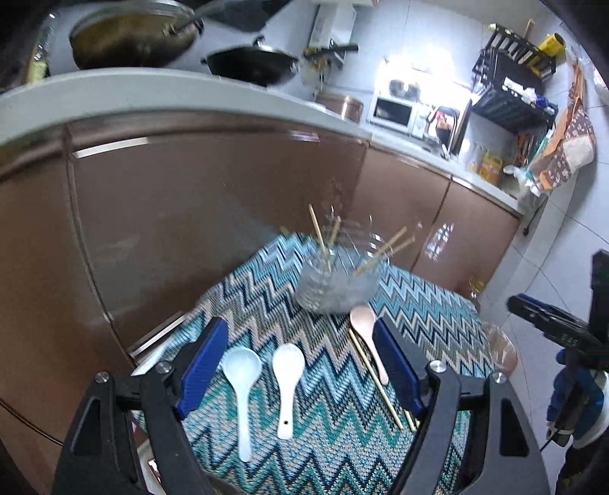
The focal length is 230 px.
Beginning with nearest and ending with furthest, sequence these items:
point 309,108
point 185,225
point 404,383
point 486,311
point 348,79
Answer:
point 404,383, point 185,225, point 309,108, point 486,311, point 348,79

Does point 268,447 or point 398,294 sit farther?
point 398,294

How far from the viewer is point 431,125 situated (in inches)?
47.53

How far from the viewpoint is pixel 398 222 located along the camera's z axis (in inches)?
44.59

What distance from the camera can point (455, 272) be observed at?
1061 millimetres

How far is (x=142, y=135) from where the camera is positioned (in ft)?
0.60

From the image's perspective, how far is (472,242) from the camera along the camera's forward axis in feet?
3.15

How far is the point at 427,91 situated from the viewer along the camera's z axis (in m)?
1.16

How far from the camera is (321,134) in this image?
55.6cm

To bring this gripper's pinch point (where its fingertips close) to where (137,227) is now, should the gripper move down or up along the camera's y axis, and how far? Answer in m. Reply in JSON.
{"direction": "up", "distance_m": 0.070}

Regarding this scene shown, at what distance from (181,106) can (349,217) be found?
1.13 meters

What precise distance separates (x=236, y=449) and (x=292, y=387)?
113mm

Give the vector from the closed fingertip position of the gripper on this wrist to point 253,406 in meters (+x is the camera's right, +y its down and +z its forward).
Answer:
(-0.058, 0.150, 0.110)

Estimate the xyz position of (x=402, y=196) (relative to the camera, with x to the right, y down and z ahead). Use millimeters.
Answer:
(505, -302, 1068)

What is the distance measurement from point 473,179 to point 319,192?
2.585 feet

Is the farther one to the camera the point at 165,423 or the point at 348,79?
the point at 348,79

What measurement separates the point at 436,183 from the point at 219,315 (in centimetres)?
108.8

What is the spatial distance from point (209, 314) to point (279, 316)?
115mm

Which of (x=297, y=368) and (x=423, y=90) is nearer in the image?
(x=297, y=368)

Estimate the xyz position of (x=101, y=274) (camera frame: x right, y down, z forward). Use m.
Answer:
(-0.239, 0.022, 0.203)

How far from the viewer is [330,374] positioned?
30.6 centimetres

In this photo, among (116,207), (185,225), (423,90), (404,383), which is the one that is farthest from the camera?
(423,90)

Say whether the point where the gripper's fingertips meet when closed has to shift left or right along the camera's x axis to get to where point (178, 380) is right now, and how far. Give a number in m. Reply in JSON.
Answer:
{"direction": "left", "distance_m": 0.043}

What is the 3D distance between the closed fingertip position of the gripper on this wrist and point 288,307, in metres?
0.28

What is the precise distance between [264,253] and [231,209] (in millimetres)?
160

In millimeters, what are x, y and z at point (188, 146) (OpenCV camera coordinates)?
(-143, -140, 250)

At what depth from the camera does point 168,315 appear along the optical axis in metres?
0.34
